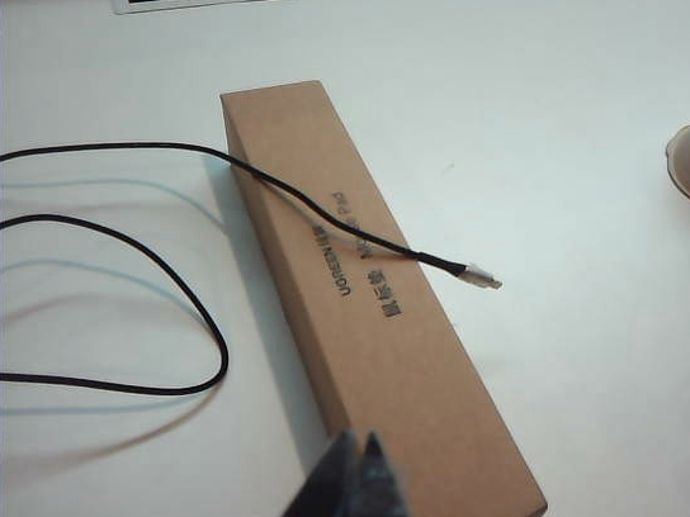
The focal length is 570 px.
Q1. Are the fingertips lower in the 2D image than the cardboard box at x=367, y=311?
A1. yes

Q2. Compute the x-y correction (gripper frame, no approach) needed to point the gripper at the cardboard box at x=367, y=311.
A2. left 1.6 centimetres; down 9.7 centimetres

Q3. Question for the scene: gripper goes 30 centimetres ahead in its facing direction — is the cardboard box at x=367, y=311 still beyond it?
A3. no

